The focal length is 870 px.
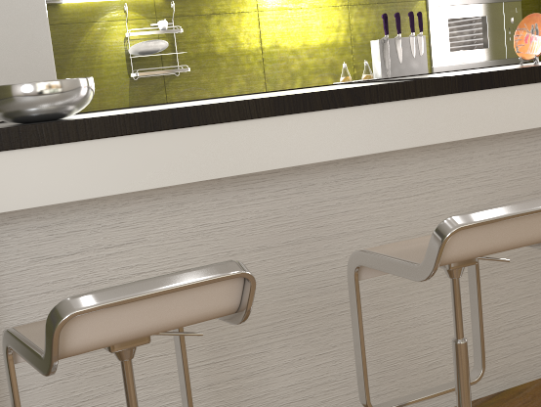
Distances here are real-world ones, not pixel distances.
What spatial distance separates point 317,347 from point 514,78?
3.42 ft

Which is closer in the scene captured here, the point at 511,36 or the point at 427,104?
the point at 427,104

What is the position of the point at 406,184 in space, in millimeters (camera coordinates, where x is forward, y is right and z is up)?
(2800, 443, 62)

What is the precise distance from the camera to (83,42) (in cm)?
391

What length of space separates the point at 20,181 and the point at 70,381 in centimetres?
62

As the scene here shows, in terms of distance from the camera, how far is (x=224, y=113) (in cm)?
228

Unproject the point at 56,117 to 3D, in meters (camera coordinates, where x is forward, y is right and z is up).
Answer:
(2.34, -0.57, 0.23)

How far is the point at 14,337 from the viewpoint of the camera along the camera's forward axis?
1.73 metres

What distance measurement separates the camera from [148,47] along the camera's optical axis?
12.8ft

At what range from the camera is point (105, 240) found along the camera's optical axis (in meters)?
2.38

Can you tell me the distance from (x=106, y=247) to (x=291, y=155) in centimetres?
56

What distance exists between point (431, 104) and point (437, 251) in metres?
0.83

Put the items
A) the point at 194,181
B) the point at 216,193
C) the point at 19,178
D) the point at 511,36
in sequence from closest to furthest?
the point at 19,178 → the point at 194,181 → the point at 216,193 → the point at 511,36

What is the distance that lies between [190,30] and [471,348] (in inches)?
80.8

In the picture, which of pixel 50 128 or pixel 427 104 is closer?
pixel 50 128

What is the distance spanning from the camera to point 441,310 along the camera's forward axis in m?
2.91

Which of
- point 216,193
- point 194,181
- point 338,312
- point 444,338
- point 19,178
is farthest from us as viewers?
point 444,338

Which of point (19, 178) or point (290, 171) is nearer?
point (19, 178)

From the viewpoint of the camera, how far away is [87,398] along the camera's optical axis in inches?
94.5

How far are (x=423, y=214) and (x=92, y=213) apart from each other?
3.60 ft

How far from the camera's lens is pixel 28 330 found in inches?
68.9

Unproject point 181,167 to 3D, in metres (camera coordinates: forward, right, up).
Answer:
(2.24, -0.23, 0.09)

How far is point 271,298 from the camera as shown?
2623 millimetres
